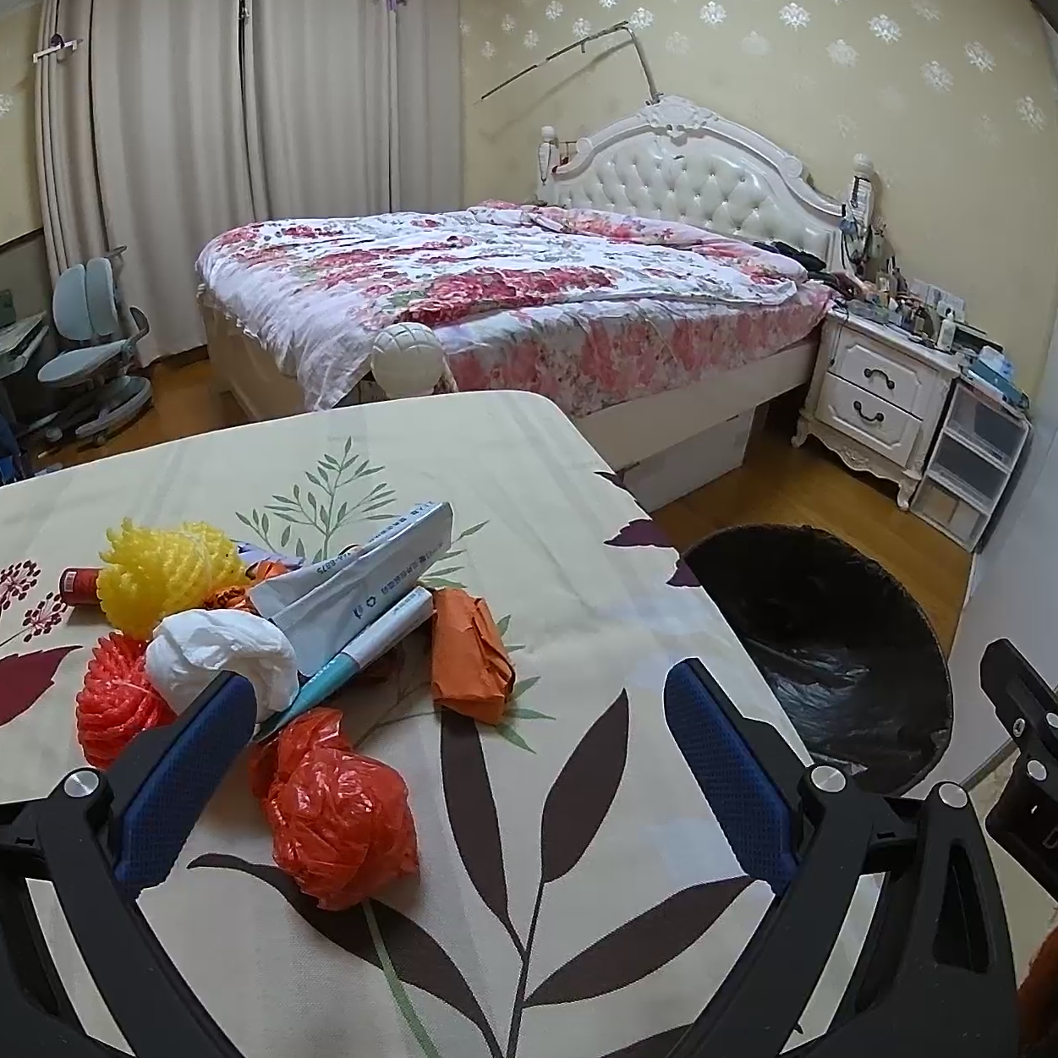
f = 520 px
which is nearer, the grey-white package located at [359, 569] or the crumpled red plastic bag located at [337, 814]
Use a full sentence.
Of the grey-white package located at [359, 569] and the crumpled red plastic bag located at [337, 814], nearest the camera position is the crumpled red plastic bag.

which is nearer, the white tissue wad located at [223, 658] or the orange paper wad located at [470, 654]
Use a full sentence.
Of the white tissue wad located at [223, 658] and the orange paper wad located at [470, 654], nearest the camera position is the white tissue wad.

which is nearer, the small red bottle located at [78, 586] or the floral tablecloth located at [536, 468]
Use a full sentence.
Of the small red bottle located at [78, 586] and the floral tablecloth located at [536, 468], nearest the camera position is the small red bottle.

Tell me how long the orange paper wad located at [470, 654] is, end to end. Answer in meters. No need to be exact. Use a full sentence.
The object referred to as the orange paper wad located at [470, 654] is roughly 0.05 m long.

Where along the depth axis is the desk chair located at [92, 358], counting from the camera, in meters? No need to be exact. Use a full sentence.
Measured from the camera, the desk chair located at [92, 358] is 1.76 m away.

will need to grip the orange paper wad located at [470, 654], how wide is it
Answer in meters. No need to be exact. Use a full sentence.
Width-wise, the orange paper wad located at [470, 654] comes in at 0.03 m.

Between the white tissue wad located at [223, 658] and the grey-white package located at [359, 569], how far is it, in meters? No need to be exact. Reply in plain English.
Straight-line distance, the grey-white package located at [359, 569] to the white tissue wad located at [223, 658]: 0.07 m.

